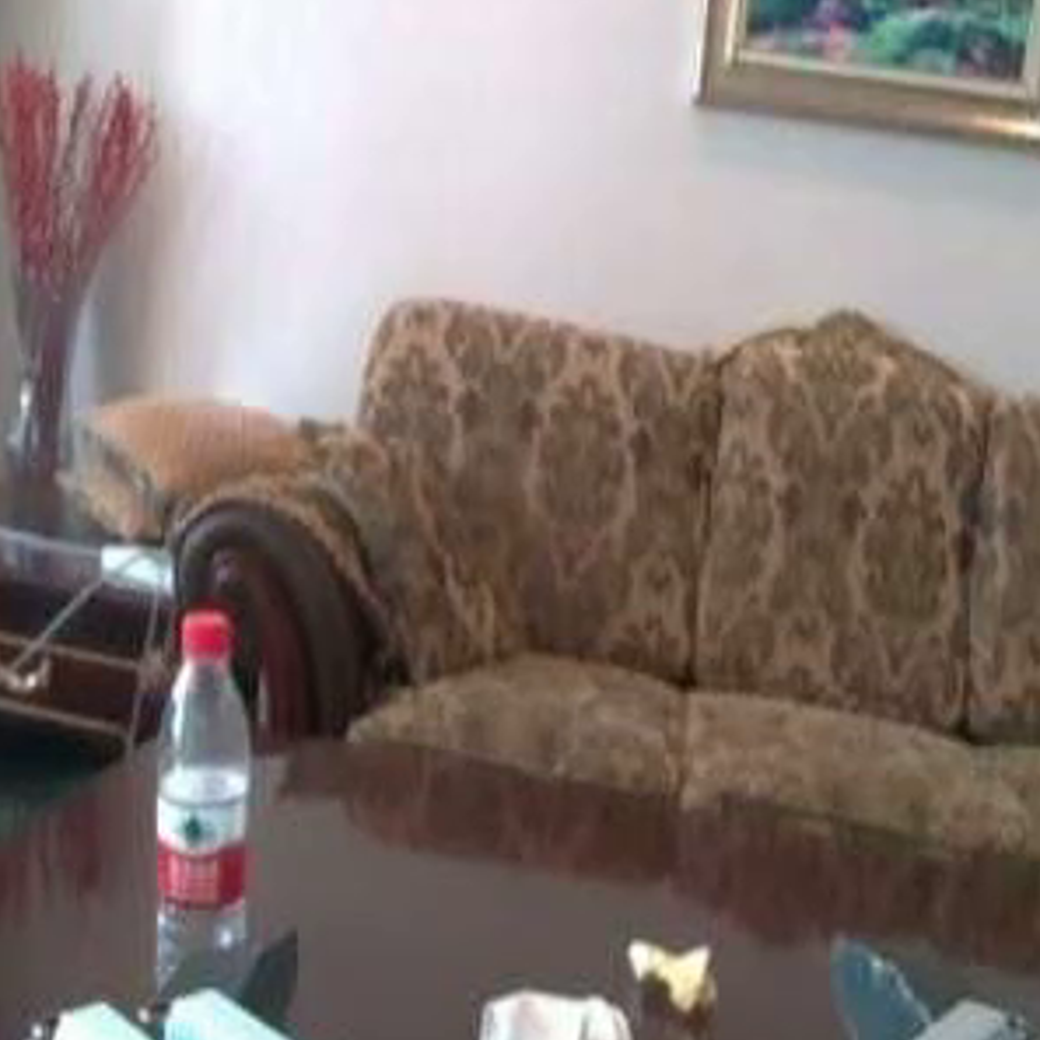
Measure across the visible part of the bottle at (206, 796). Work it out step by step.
True span ≈ 6.0 cm
Opposite edges: (158, 796), (246, 797)
Span in pixels = √((246 − 158)² + (797 − 796)²) = 88 px
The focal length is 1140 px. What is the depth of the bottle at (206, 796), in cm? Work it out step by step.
Distance from the camera = focal length × true span ÷ span in pixels = 1140 × 6.0 ÷ 88 = 77.7 cm
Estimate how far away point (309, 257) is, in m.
2.702
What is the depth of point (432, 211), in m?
2.655
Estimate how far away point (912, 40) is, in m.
2.471
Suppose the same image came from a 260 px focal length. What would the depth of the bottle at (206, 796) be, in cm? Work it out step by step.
Distance from the camera = focal length × true span ÷ span in pixels = 260 × 6.0 ÷ 88 = 17.7 cm
